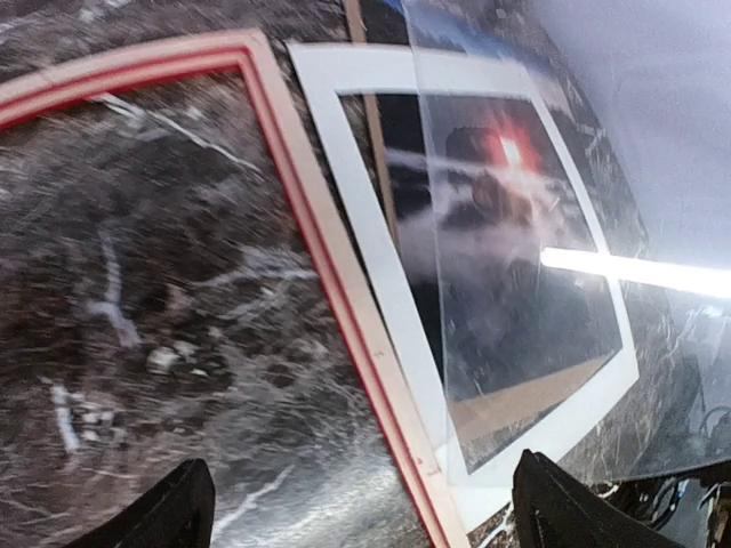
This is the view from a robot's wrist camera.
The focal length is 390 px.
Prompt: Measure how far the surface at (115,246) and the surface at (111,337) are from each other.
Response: I'd say 5.3cm.

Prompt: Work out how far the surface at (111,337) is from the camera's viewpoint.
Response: It's about 18.8cm away.

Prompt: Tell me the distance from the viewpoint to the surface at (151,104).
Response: The depth is 22.3cm.

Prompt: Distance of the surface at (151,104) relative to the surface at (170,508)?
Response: I'd say 24.7cm.

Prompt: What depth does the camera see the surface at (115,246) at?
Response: Roughly 19.9cm from the viewpoint.

